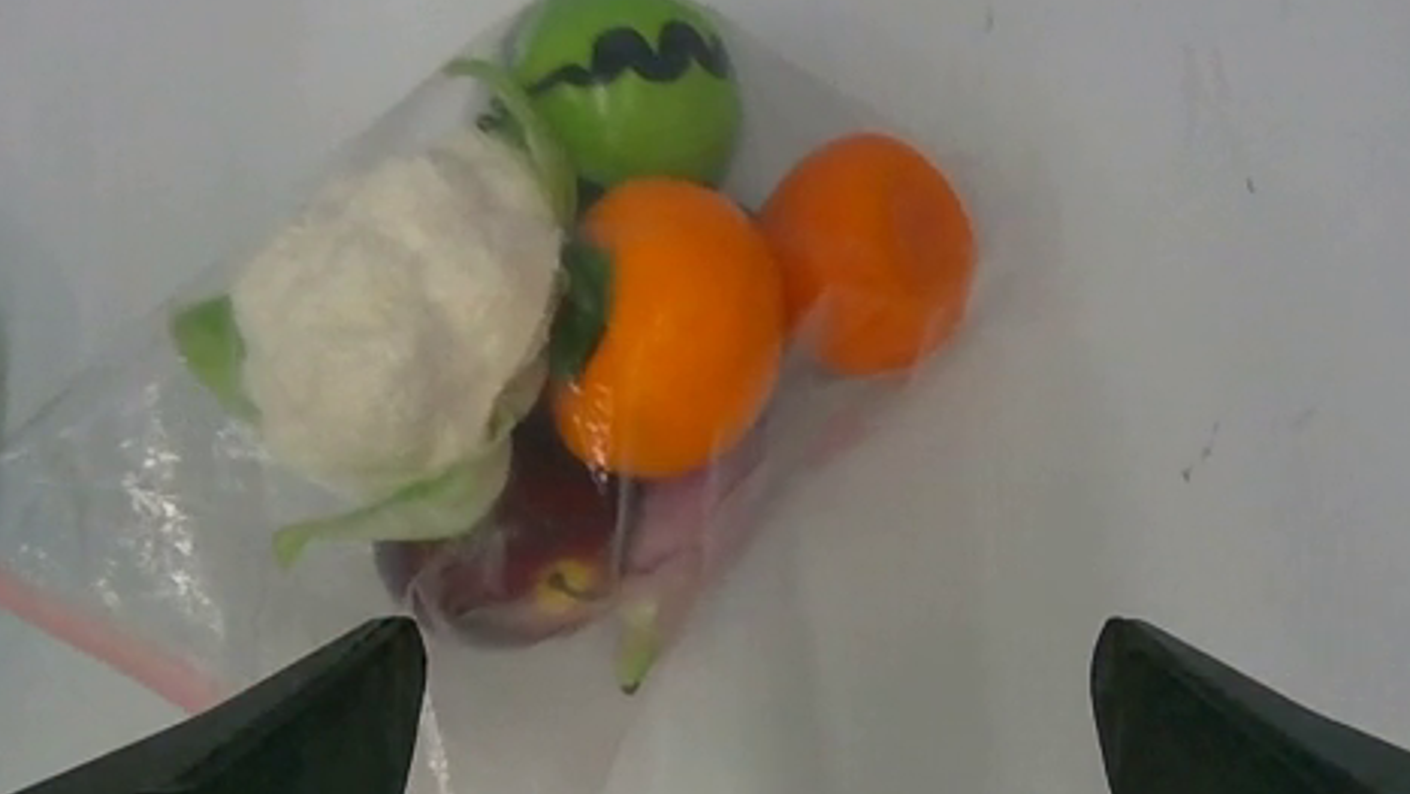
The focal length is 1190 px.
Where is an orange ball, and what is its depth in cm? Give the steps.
Location: (677, 378)
Edge pixels: (648, 479), (700, 188)
Size in pixels = sqrt((700 - 648)**2 + (479 - 188)**2) = 296 px
Real size ~ 8.4 cm
Distance = focal length * real size / size in pixels = 1190 * 8.4 / 296 = 33.8 cm
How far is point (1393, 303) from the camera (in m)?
0.405
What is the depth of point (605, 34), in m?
0.355
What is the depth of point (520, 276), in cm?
31.2
